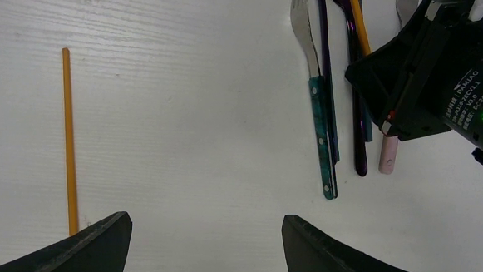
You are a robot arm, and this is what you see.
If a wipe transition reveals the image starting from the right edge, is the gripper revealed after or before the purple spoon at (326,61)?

after

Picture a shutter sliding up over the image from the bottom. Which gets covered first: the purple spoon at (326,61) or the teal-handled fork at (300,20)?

the purple spoon

